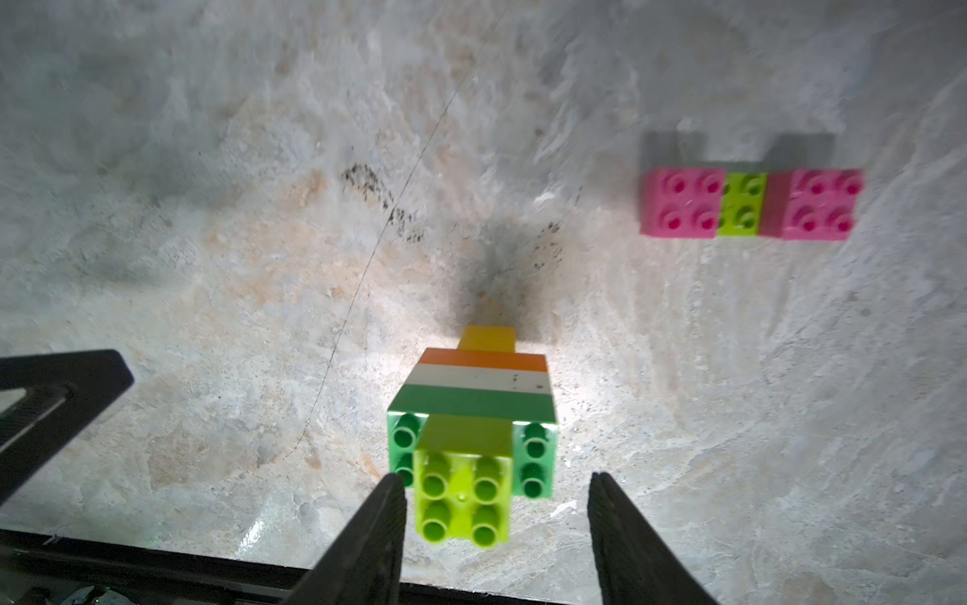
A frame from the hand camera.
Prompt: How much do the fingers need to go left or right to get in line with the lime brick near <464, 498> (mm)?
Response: left 10

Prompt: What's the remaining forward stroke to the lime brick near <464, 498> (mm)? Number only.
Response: 9

